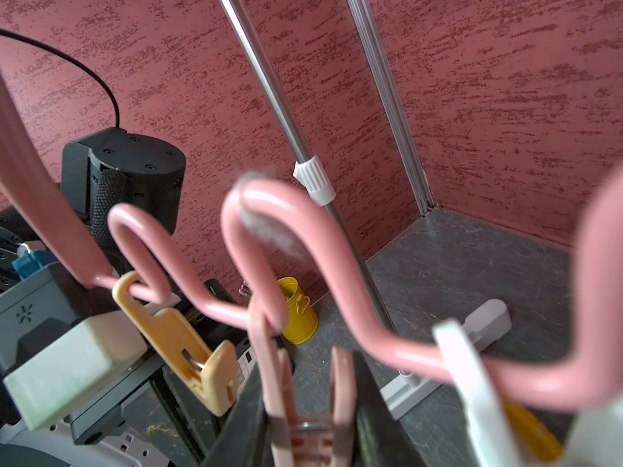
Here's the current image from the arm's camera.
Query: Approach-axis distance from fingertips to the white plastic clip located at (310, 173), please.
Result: 229 millimeters
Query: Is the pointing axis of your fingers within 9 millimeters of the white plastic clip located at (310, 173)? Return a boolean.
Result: false
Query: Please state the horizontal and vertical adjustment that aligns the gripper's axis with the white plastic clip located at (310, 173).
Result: 5 millimeters left, then 21 millimeters down
